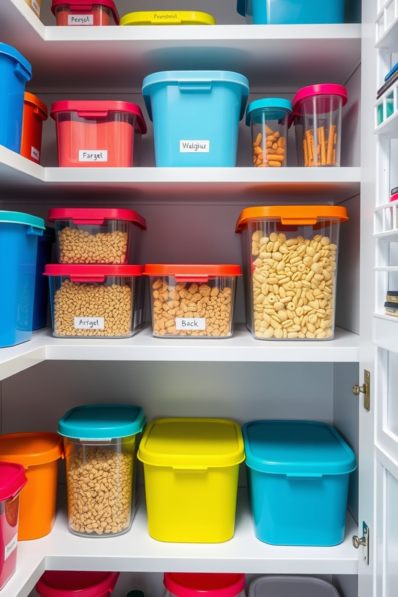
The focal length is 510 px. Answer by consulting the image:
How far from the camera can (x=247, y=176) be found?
1.12m

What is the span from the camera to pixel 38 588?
47.1 inches

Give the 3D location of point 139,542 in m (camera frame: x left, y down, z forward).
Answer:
(0.14, 0.56, 1.14)

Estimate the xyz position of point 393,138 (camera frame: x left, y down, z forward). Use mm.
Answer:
(-356, -292, 939)

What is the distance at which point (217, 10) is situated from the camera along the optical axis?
148 centimetres

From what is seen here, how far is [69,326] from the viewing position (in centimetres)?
119

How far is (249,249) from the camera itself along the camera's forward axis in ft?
3.90

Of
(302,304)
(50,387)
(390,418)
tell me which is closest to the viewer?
(390,418)

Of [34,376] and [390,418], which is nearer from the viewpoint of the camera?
[390,418]

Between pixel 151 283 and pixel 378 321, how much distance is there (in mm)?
533

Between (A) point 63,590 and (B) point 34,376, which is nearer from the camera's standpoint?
(A) point 63,590

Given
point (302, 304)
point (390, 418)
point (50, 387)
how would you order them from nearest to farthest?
point (390, 418), point (302, 304), point (50, 387)

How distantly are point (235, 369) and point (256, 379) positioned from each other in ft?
0.22

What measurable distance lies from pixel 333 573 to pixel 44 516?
67cm

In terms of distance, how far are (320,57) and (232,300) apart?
62 centimetres

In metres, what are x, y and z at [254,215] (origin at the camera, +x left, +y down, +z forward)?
(-0.12, -0.18, 1.13)

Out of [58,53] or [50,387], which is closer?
[58,53]

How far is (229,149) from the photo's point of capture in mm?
1160

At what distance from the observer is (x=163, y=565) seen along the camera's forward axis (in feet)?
3.54

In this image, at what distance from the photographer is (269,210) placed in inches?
43.8

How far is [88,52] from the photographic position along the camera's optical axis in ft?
3.93

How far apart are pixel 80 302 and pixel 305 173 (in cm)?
59

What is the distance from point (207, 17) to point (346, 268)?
0.69 meters
